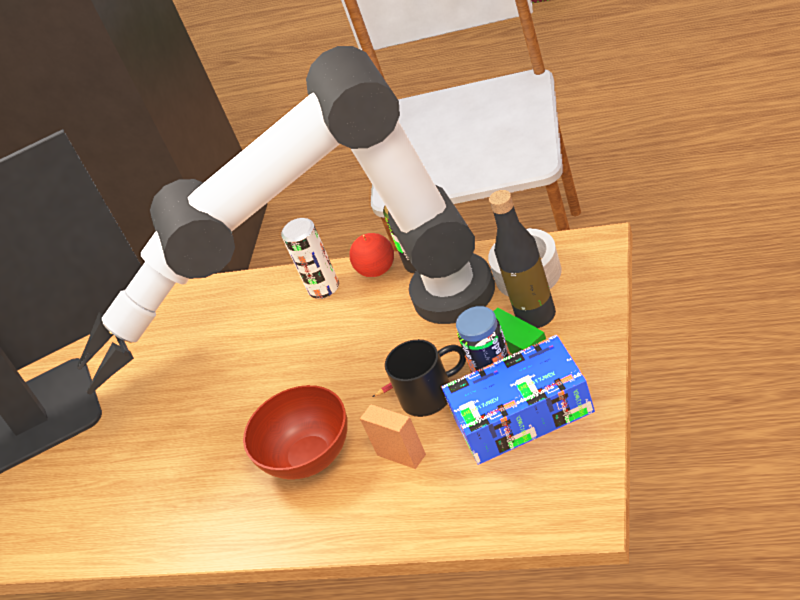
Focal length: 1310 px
[request] Point <240, 421> is how far from point <404, 41>?
1) 4.55 m
2) 1.42 m
3) 2.55 m
[reply] 2
[request] please estimate depth for the bowl at <296, 432>
1) 1.89 m
2) 2.83 m
[reply] 1
[request] What is the distance between the camera and the can at <310, 258>?
1) 0.98 m
2) 2.03 m
[reply] 2
